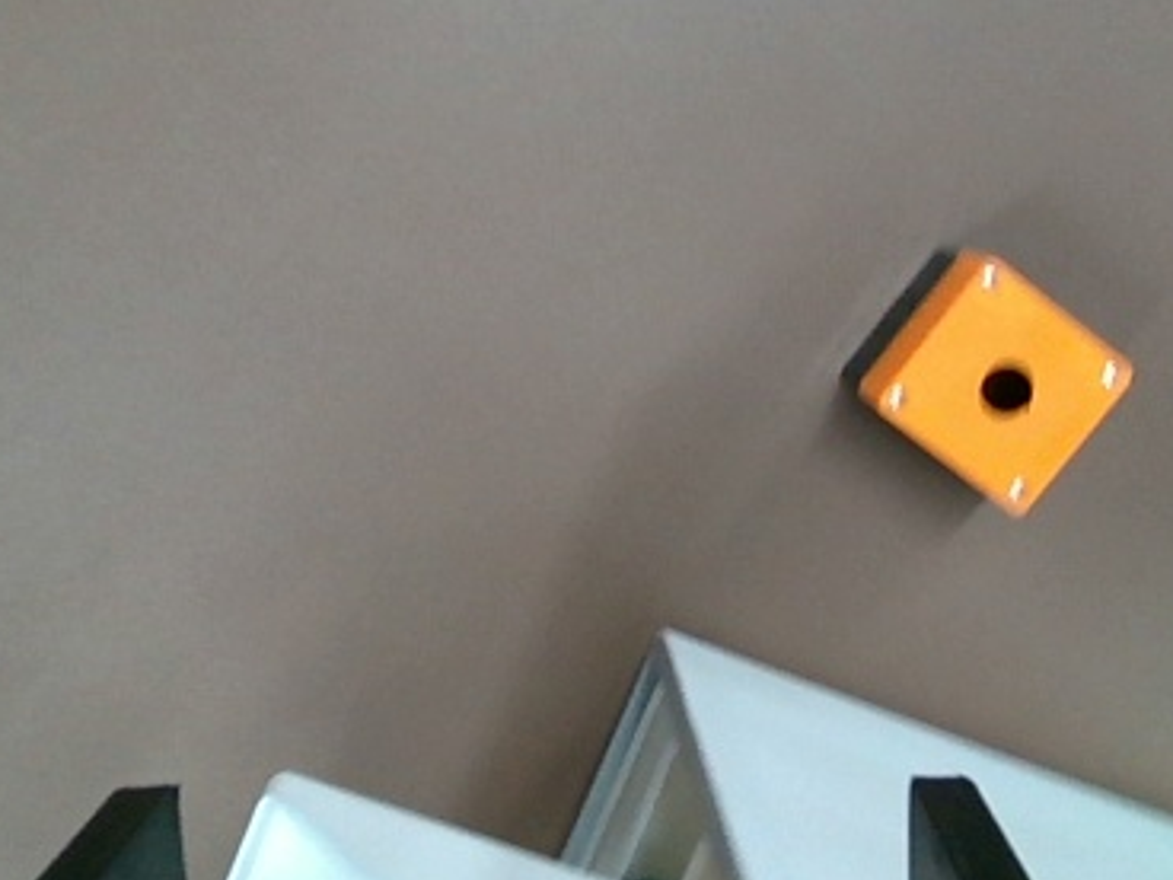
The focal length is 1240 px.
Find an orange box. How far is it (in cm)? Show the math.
Pixel: (992, 374)
Edge pixels: (930, 452), (1047, 301)
Span in pixels = √((1047 − 930)² + (452 − 301)²) = 191 px
Actual span ≈ 7.3 cm
Distance from the camera = focal length × actual span ÷ span in pixels = 1240 × 7.3 ÷ 191 = 47.4 cm
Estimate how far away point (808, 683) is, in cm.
55.6
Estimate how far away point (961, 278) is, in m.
0.481
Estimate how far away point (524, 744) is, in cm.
55.4
